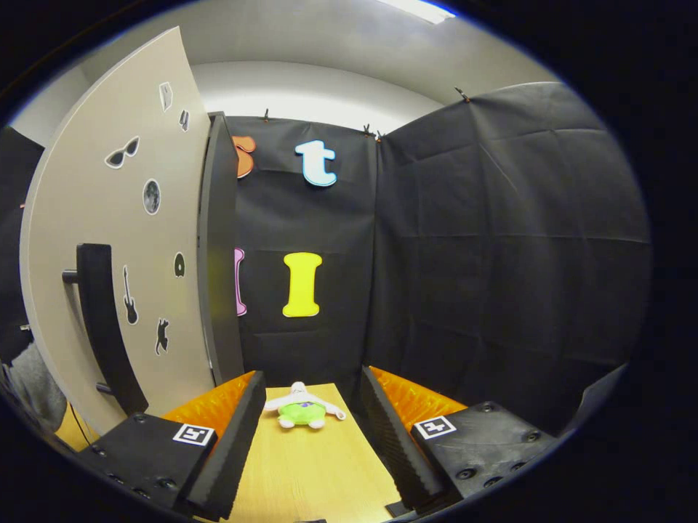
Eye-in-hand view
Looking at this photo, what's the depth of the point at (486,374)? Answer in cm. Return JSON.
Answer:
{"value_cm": 47.0}
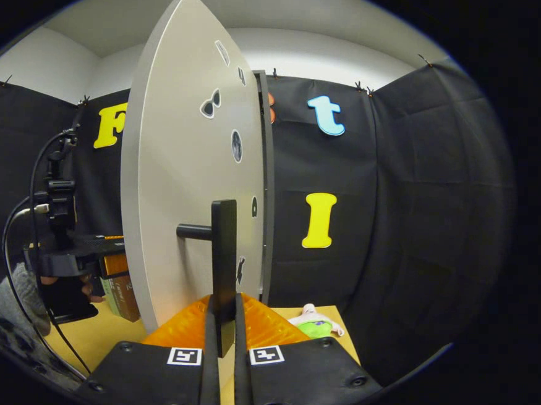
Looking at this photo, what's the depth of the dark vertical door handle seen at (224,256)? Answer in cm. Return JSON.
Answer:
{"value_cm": 11.1}
